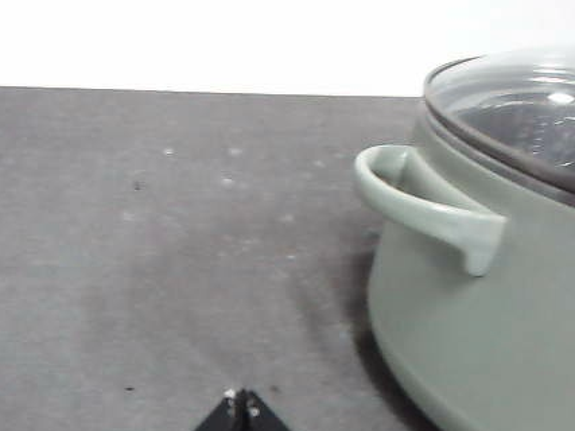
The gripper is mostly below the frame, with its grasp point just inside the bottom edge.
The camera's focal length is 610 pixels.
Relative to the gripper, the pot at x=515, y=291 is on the right.
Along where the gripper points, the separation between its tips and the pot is 9.5 cm.
